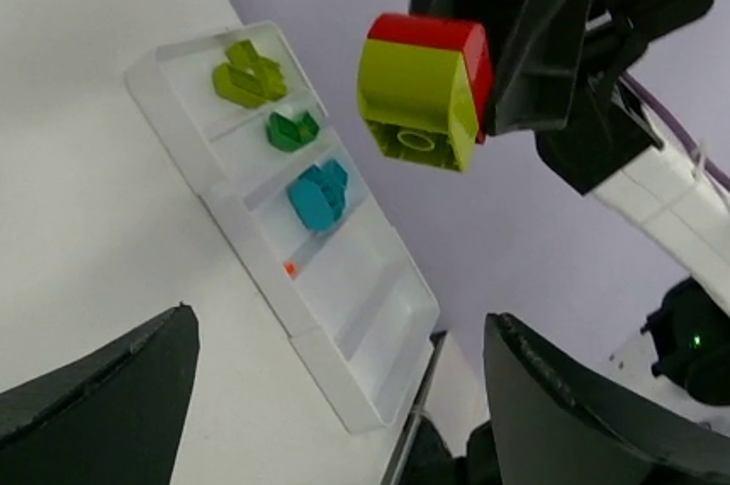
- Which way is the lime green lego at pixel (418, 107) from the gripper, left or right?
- Right.
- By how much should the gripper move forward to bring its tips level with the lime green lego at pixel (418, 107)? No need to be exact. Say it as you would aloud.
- Three inches.
